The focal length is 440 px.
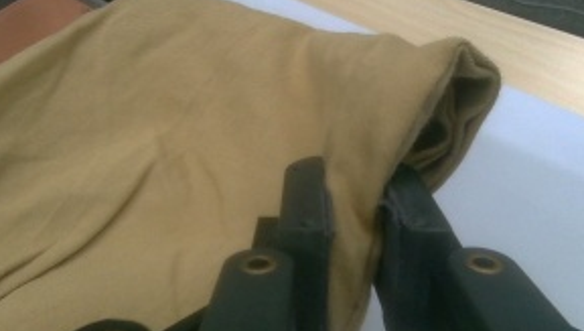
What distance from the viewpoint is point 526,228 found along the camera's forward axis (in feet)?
0.838

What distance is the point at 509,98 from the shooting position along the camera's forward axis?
311 mm

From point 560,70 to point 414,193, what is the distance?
33.1cm

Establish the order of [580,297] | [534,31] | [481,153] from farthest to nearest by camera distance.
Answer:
[534,31]
[481,153]
[580,297]

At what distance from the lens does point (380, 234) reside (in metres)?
0.084

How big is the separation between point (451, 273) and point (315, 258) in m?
0.022

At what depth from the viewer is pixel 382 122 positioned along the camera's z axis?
0.298 ft

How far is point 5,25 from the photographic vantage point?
1.194 ft

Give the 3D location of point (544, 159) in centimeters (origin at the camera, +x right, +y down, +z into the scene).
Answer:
(16.3, -0.4, 27.8)

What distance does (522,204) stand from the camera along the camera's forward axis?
0.264 metres

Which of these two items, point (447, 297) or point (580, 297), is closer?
point (447, 297)

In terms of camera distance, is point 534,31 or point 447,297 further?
point 534,31

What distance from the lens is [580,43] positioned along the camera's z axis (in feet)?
1.163

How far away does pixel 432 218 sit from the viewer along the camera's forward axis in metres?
0.076

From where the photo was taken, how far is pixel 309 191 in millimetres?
88

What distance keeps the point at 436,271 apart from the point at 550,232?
0.222 meters

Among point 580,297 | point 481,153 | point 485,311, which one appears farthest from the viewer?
point 481,153

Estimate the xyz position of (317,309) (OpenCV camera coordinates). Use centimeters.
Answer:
(0.4, 2.5, 7.5)

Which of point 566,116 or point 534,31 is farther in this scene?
point 534,31

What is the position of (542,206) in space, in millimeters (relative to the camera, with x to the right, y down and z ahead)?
(152, 25, 261)

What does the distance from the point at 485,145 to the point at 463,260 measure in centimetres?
25.0

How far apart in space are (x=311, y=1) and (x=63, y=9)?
0.749 feet

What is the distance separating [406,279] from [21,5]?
0.405 meters
